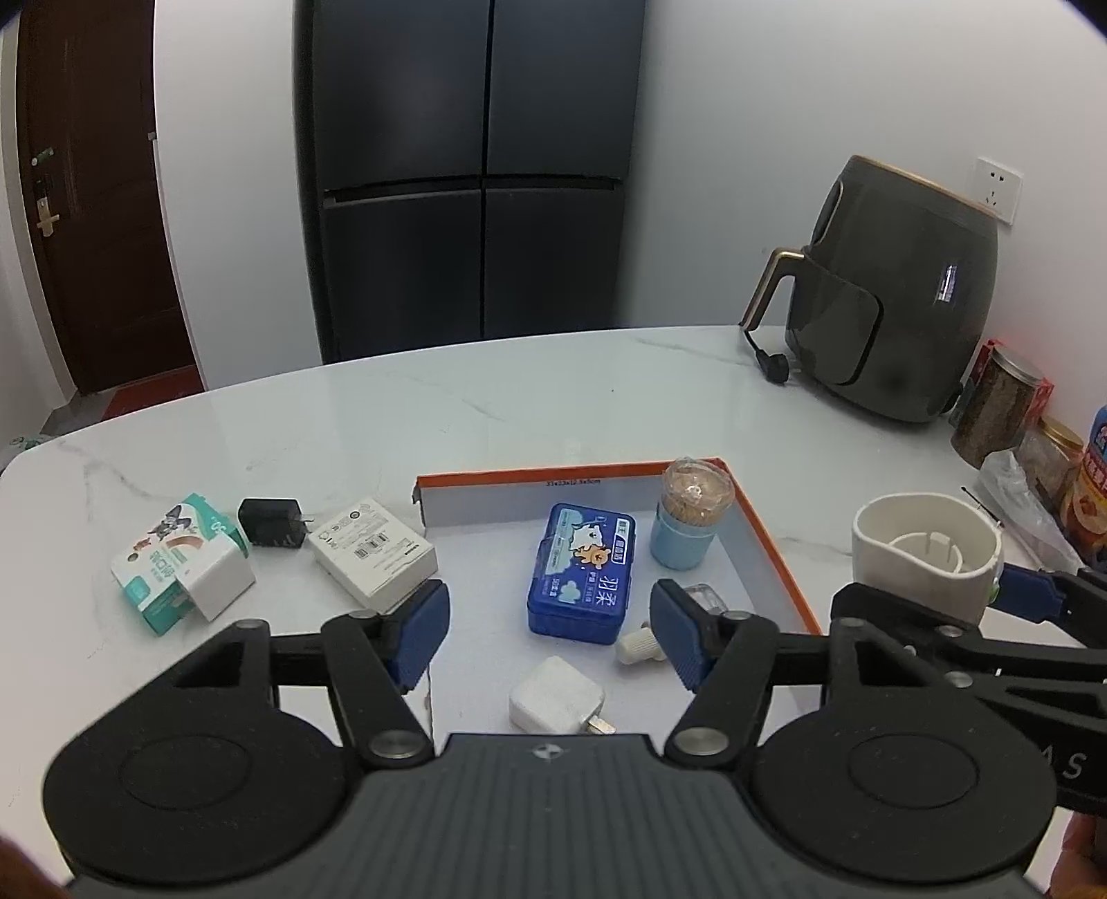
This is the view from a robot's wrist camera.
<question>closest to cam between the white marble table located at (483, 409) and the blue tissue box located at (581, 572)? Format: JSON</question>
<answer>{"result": "blue tissue box"}</answer>
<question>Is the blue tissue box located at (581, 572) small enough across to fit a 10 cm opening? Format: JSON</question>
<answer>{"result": true}</answer>
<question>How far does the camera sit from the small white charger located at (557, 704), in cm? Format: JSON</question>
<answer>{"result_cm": 24.0}</answer>
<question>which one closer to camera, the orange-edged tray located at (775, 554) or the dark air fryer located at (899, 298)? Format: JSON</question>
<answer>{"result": "orange-edged tray"}</answer>
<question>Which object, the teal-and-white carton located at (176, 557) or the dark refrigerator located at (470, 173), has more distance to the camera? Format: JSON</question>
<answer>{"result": "dark refrigerator"}</answer>
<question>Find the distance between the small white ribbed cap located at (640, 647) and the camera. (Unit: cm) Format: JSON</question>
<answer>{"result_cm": 27.8}</answer>
